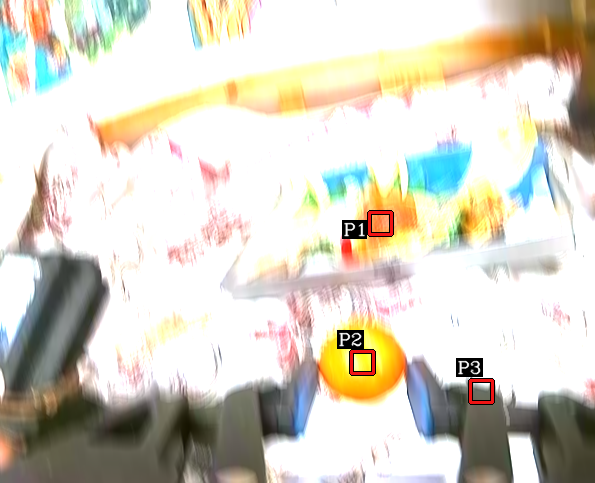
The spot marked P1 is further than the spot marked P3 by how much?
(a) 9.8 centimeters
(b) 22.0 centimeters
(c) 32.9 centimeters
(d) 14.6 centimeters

c

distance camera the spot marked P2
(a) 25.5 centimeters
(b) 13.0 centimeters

b

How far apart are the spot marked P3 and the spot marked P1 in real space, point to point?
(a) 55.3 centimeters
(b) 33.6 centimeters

b

